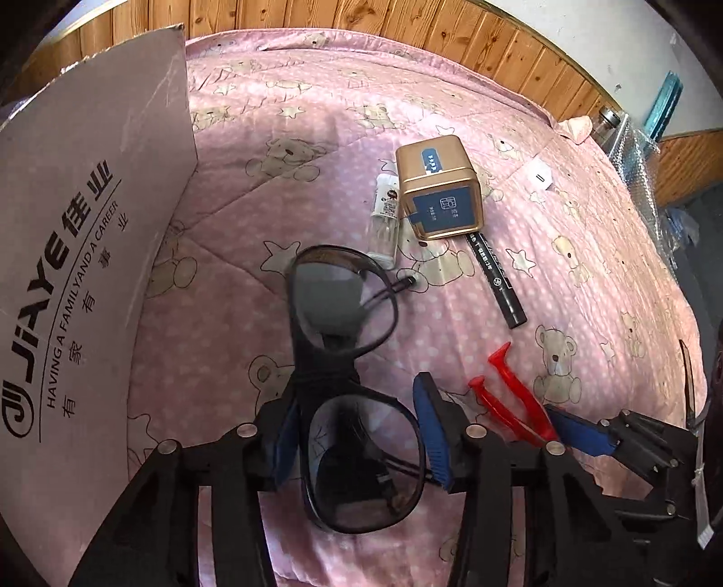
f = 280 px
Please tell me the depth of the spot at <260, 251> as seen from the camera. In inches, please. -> about 5.9 inches
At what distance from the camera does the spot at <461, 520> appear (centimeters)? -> about 10.4 centimeters
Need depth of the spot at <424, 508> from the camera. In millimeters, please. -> about 105 millimeters
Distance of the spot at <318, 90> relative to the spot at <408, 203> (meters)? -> about 0.244 meters
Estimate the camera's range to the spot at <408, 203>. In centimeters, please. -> about 15.4 centimeters
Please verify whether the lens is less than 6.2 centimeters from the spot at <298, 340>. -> no
